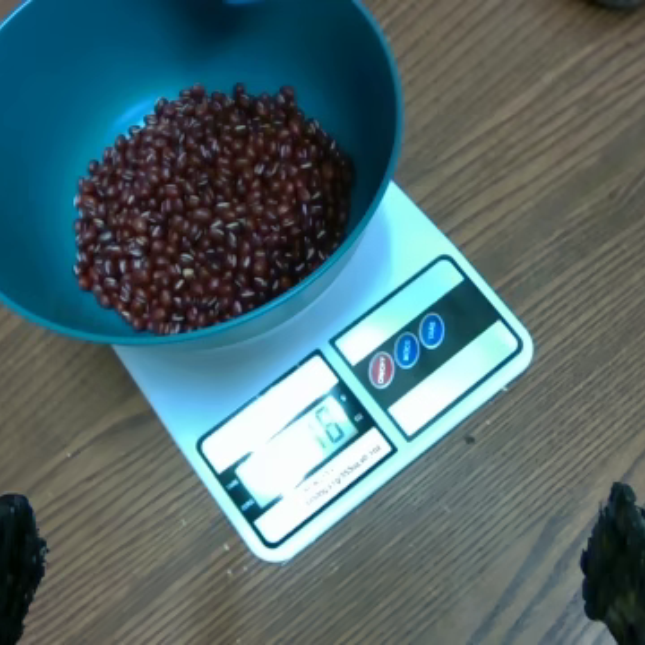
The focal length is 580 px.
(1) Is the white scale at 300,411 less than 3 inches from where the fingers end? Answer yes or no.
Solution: No
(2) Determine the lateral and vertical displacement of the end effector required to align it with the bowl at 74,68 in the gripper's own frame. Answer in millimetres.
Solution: The gripper should go 108 millimetres left and 61 millimetres up.
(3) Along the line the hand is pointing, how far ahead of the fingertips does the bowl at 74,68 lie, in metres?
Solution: Looks like 0.202 metres.
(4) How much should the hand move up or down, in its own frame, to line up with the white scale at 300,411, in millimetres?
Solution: It's 74 millimetres down in the gripper's frame.
